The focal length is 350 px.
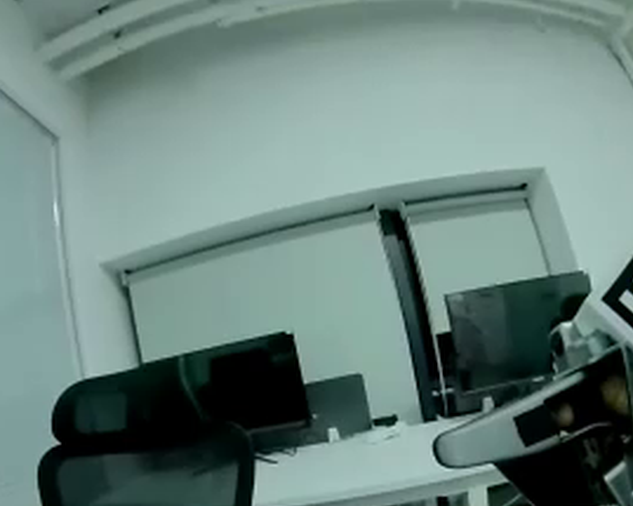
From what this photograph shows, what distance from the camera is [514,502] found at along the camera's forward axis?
5.268ft

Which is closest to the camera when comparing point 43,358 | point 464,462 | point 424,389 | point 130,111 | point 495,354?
point 464,462

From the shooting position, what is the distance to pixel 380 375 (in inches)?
65.91

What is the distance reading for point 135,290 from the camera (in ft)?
6.054

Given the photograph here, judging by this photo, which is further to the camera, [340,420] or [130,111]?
[130,111]

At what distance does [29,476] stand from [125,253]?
1228mm

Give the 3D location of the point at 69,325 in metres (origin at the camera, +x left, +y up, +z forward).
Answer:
(1.057, -0.250, 1.292)

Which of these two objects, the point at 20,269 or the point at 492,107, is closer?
the point at 20,269

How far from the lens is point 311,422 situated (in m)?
1.263

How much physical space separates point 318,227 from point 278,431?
1.083 meters

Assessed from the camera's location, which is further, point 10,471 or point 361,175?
point 361,175

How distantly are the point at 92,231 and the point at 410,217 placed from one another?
170.8 centimetres

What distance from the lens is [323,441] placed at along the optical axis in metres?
1.367

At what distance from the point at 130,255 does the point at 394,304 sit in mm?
1388

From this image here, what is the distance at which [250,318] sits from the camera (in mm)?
1773

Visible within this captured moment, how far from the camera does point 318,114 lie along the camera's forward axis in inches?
79.66

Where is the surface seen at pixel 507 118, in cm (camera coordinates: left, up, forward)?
(-106.5, 80.1, 204.0)

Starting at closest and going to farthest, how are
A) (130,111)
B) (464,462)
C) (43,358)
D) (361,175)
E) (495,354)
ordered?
(464,462)
(43,358)
(495,354)
(361,175)
(130,111)

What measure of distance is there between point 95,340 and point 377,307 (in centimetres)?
138.7

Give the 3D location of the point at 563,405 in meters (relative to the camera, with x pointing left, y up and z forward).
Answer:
(-0.150, -0.077, 0.182)

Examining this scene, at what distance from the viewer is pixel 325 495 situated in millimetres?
772

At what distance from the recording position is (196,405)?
61.4cm

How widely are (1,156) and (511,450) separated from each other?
5.782 ft
